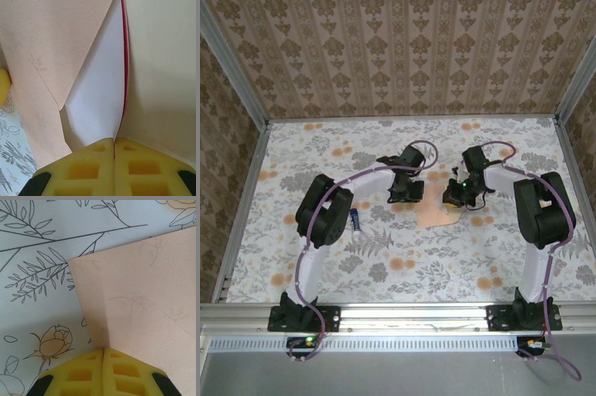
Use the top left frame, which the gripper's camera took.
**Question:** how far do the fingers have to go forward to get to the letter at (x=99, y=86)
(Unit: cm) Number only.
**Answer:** 1.3

